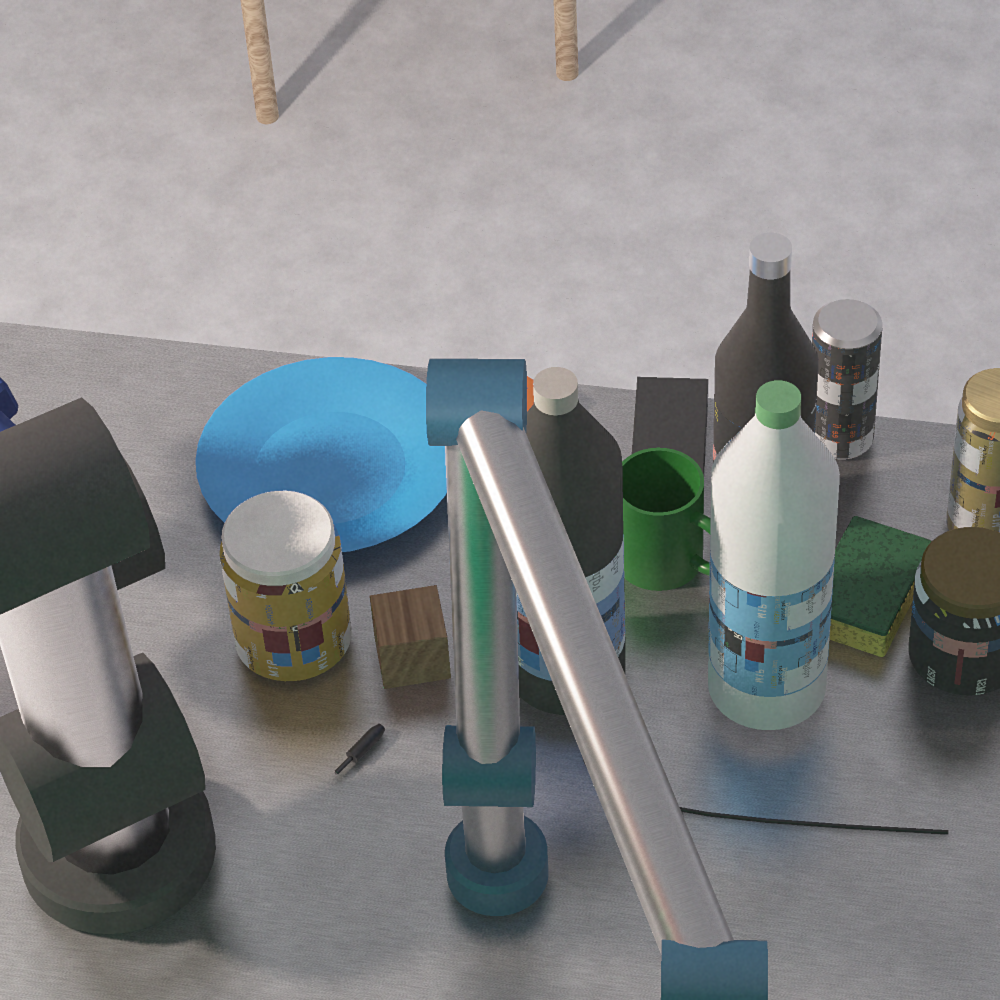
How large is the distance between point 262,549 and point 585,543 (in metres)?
0.25

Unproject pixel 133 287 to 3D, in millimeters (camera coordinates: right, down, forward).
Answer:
(-434, -251, 3532)

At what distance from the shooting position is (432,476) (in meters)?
2.36

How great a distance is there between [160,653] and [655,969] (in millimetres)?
467

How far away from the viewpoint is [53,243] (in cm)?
358.7

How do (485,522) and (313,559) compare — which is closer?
(485,522)

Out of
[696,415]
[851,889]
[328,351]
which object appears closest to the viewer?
[851,889]

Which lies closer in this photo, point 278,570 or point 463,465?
point 463,465

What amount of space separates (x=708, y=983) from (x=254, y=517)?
649 mm

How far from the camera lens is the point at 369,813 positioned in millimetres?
2162

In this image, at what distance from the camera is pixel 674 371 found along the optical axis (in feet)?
11.17

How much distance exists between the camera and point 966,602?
7.000 feet

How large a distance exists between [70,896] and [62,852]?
69 millimetres

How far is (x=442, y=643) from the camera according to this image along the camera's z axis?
7.241 feet

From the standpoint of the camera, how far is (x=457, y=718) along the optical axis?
6.546ft

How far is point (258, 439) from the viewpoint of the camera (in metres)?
2.40

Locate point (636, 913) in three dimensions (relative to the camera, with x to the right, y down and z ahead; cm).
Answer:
(9.6, 29.0, 209.6)

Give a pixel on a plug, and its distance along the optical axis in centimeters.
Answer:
[362,746], 218.9 centimeters

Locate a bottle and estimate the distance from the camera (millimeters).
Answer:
(771, 566), 2056 millimeters
